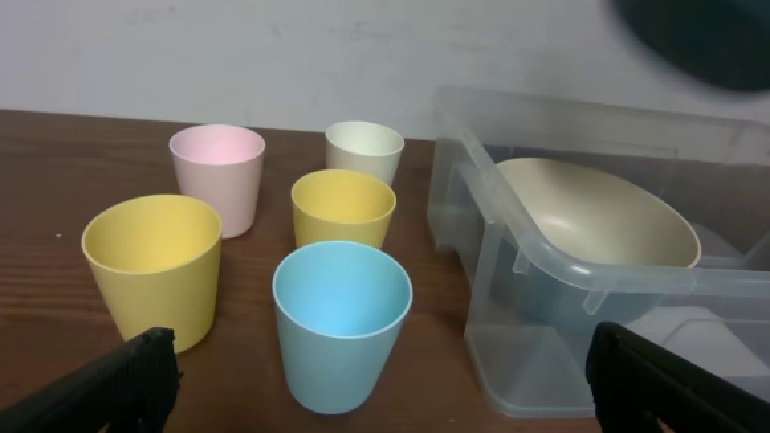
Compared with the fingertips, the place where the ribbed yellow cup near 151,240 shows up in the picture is higher.
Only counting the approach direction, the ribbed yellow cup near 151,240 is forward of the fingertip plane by 0.178 meters.
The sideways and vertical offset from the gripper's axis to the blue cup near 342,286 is 0.020 meters to the left and 0.102 meters down.
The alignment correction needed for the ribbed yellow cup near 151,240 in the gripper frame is 0.151 meters to the left and 0.084 meters down.
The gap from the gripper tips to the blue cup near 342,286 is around 0.184 meters.
